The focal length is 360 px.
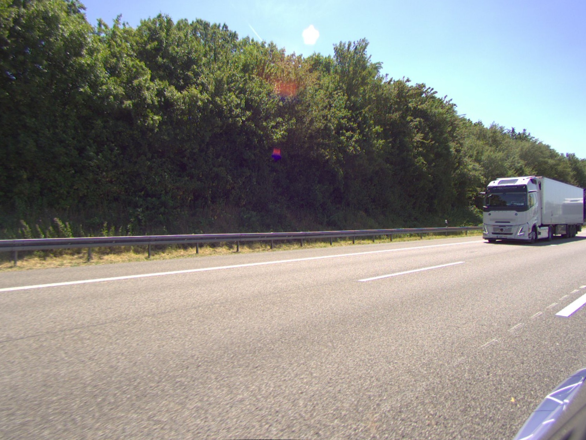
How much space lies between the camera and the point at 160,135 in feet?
54.7

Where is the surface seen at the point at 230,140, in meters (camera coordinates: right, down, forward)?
(-3.51, -4.27, 20.05)

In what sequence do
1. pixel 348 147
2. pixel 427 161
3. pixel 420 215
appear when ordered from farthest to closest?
pixel 427 161 > pixel 420 215 > pixel 348 147

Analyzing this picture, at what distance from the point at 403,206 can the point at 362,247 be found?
17763 mm

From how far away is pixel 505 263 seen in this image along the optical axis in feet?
39.5

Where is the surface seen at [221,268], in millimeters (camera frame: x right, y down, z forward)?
(-2010, 1301, 10045)

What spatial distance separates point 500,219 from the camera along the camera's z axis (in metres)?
22.9

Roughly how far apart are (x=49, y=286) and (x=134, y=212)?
333 inches

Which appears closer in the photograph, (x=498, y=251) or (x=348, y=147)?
(x=498, y=251)

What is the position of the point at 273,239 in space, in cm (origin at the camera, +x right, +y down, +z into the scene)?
(-94, 88, 1714)

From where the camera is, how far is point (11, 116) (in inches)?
520

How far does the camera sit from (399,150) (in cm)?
3297

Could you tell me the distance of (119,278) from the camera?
8.29m

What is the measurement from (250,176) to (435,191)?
913 inches

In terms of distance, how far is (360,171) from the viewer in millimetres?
29131

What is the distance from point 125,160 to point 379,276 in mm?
12293

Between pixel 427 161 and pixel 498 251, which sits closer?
pixel 498 251

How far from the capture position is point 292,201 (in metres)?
24.0

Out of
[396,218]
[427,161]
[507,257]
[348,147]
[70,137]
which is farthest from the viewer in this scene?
[427,161]

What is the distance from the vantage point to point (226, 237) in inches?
586

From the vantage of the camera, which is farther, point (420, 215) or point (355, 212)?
point (420, 215)

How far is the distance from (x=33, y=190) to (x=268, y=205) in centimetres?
1194

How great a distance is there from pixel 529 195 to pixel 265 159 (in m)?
16.0
